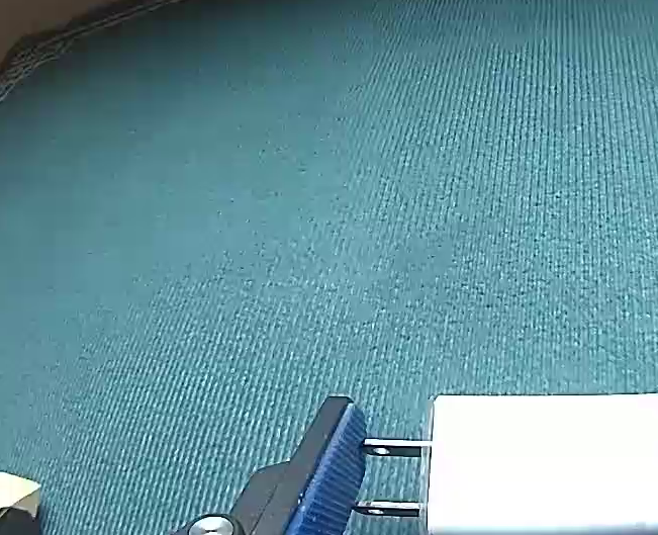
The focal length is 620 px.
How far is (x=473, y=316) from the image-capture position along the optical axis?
15.8cm

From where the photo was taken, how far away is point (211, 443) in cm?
16.5

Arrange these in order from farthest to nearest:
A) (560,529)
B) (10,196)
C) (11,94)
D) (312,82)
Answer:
(11,94)
(10,196)
(312,82)
(560,529)

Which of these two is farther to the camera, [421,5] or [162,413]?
[421,5]

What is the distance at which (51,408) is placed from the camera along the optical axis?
0.200 meters

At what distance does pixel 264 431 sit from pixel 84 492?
2.58 inches

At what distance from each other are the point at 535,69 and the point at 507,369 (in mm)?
123

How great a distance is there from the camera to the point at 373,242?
187mm

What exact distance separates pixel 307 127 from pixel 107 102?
154 mm

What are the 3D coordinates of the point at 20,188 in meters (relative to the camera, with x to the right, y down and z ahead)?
(-0.172, -0.039, 0.309)

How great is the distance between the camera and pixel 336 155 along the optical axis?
0.723 feet

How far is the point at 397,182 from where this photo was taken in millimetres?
200

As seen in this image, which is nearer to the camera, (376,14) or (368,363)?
(368,363)

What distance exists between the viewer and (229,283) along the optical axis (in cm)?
20.0

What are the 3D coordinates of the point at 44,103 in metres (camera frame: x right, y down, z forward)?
(-0.193, -0.101, 0.370)

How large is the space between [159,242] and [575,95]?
15.9 centimetres

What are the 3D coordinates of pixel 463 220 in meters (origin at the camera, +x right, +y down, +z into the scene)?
(0.039, -0.014, 0.179)

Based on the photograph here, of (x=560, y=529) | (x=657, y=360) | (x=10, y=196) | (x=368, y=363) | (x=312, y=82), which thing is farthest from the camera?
(x=10, y=196)

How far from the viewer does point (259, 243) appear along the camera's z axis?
0.679 feet

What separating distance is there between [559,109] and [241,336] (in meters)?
0.127

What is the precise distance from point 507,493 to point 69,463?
0.147 metres

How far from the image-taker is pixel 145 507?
161 mm

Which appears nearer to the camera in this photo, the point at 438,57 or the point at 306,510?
the point at 306,510
